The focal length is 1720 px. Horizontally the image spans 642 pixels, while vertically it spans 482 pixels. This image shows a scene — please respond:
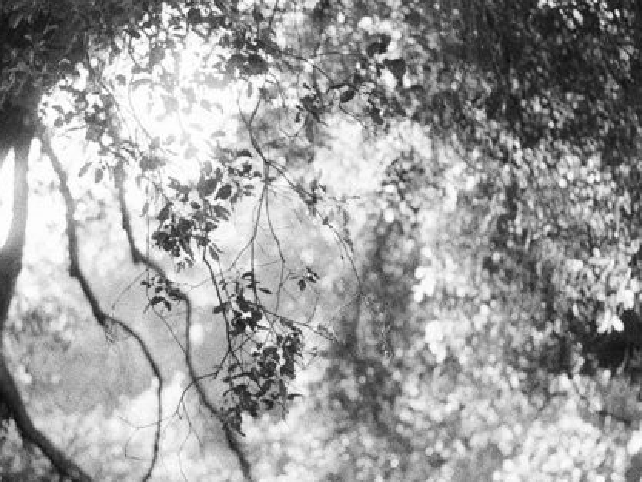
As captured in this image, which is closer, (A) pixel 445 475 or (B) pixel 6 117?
(B) pixel 6 117

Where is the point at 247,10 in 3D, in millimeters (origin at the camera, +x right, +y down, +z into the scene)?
(-346, -1078, 8023)

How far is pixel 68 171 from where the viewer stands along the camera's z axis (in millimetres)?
12629

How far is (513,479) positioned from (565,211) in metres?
6.57

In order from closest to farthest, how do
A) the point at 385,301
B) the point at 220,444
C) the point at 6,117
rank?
1. the point at 6,117
2. the point at 385,301
3. the point at 220,444

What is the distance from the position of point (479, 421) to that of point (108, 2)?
9.76 meters

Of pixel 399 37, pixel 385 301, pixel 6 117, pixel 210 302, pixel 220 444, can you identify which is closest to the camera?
pixel 6 117

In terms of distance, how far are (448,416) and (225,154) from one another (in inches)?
372

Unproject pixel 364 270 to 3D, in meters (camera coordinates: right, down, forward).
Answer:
(0.38, 0.26, 15.09)

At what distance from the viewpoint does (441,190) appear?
38.9 feet

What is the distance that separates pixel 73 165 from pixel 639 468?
898 inches

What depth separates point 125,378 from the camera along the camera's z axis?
15.1 meters

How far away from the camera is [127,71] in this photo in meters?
7.74

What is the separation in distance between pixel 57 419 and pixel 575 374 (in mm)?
7290

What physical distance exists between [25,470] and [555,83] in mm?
8793

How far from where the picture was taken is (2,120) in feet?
27.7

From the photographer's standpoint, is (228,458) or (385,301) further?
(228,458)

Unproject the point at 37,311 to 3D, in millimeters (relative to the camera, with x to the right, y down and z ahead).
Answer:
(-2863, 716, 17236)

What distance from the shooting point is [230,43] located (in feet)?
24.3

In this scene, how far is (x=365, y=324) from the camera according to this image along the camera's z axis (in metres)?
16.5

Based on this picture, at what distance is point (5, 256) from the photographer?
946cm

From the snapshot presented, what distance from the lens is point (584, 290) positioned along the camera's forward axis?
11.2 metres

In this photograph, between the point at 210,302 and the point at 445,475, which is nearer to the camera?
the point at 445,475
